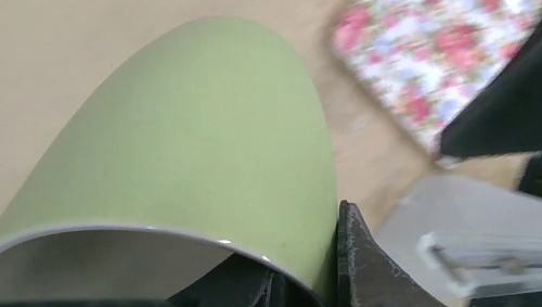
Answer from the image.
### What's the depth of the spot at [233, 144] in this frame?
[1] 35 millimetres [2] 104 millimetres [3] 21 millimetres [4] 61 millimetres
[2]

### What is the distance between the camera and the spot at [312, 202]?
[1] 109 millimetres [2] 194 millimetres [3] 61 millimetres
[1]

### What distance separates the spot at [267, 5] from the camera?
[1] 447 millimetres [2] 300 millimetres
[1]

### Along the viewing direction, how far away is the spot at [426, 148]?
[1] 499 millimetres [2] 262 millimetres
[1]

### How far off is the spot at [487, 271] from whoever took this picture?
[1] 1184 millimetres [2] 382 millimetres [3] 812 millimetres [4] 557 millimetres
[2]

